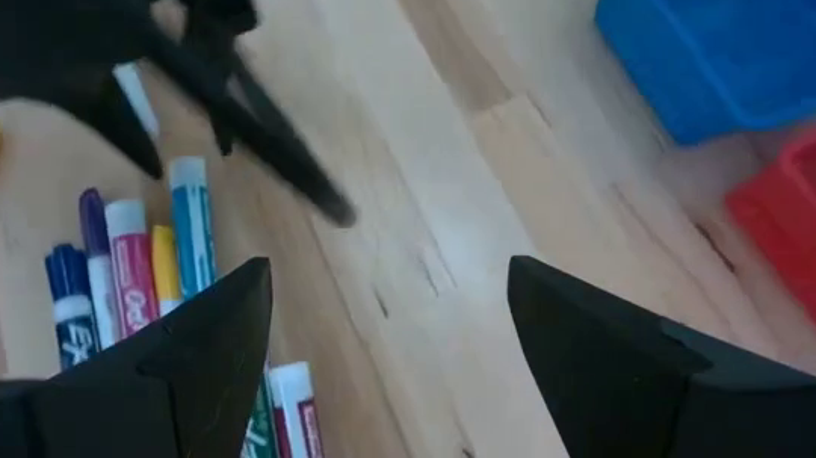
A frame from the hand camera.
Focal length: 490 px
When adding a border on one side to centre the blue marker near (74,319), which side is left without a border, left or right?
right
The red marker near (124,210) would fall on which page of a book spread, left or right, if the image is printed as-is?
left
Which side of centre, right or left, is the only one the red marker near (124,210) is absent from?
right
